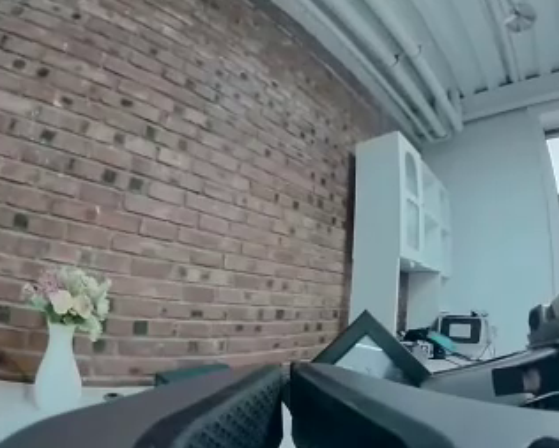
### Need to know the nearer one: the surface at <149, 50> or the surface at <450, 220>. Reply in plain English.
The nearer to the camera, of the surface at <149, 50> and the surface at <450, 220>, is the surface at <149, 50>.

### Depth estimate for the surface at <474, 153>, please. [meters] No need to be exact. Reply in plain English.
The distance from the camera to the surface at <474, 153> comes out to 2.1 m.

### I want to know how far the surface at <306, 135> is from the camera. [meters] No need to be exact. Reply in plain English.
The estimated depth of the surface at <306, 135> from the camera is 1.3 m.

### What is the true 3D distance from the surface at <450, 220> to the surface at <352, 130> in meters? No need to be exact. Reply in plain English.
The estimated distance from the surface at <352, 130> to the surface at <450, 220> is 1.2 m.

